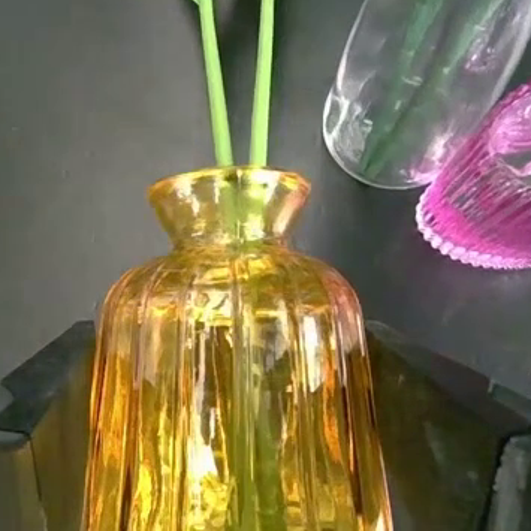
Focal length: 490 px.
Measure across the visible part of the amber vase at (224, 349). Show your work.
True size ≈ 4.7 cm
Opposite edges: (97, 349), (365, 349)
Size in pixels = 365 - 97 = 268 px
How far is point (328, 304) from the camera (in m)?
0.084
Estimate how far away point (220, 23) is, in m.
0.227
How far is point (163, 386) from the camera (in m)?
0.077
